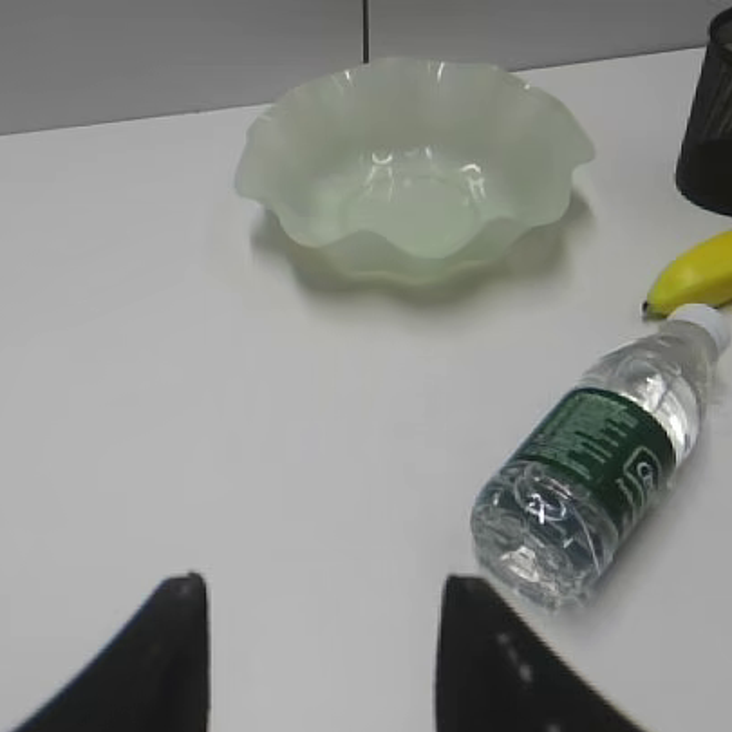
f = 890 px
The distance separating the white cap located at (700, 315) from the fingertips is 389 millimetres.
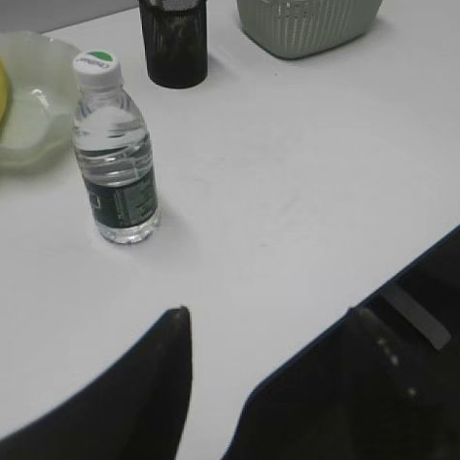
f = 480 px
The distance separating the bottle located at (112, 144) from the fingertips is 273 millimetres.
